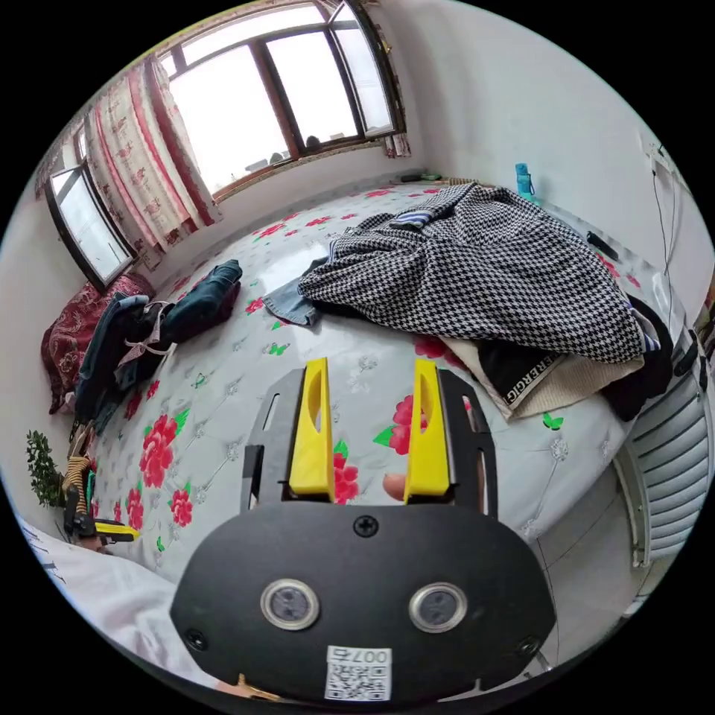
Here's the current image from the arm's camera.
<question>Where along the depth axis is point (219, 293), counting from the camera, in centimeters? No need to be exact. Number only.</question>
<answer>49</answer>
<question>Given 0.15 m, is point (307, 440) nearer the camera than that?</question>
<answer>yes</answer>
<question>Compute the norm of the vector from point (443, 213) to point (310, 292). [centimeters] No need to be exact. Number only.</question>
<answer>38</answer>
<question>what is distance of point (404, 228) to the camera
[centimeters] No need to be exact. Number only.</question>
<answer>45</answer>
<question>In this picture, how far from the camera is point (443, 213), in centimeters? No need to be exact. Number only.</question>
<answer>41</answer>
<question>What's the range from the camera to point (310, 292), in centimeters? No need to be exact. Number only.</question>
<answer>46</answer>
